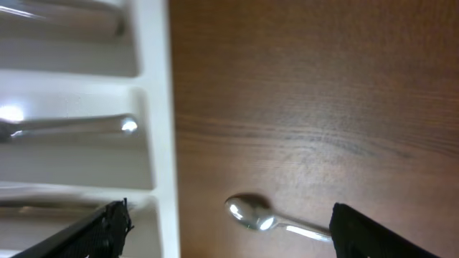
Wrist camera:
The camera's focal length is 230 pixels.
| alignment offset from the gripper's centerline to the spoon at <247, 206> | 2.3 cm right / 12.9 cm down |
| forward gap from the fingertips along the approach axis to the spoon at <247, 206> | 14.2 cm |
